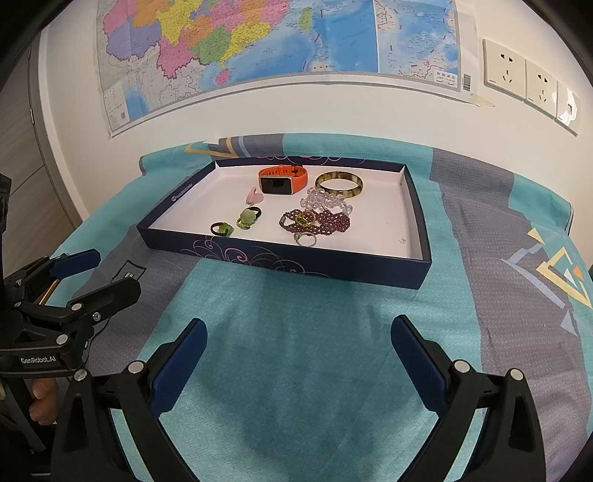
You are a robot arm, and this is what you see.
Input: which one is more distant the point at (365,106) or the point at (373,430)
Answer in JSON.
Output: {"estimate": "point at (365,106)"}
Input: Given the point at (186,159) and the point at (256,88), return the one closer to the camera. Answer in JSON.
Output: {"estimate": "point at (256,88)"}
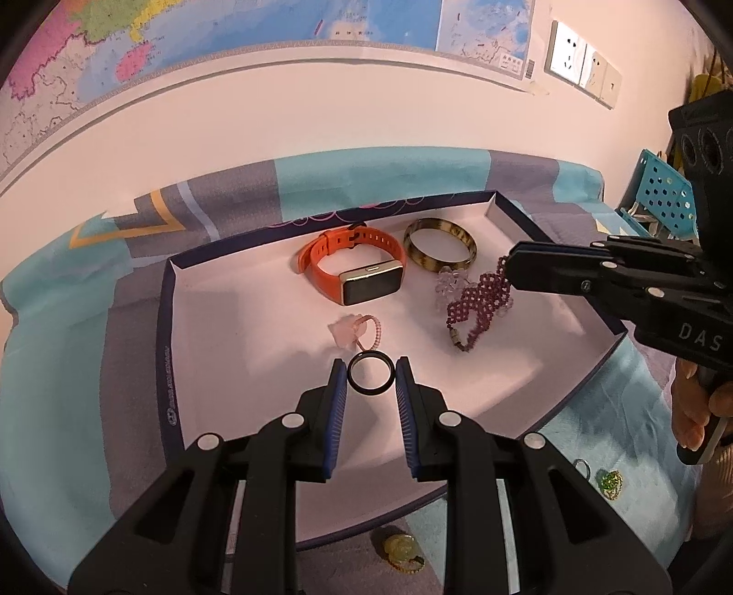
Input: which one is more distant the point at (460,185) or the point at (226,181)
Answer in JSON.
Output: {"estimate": "point at (460,185)"}
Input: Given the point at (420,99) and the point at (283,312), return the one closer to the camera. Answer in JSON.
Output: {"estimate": "point at (283,312)"}
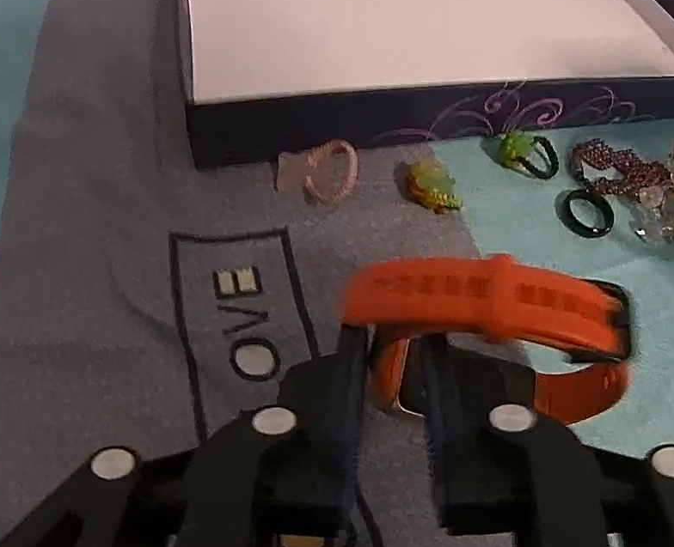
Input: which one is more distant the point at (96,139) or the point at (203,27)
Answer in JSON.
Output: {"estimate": "point at (203,27)"}
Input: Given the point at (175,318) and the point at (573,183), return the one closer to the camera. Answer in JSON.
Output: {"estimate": "point at (175,318)"}
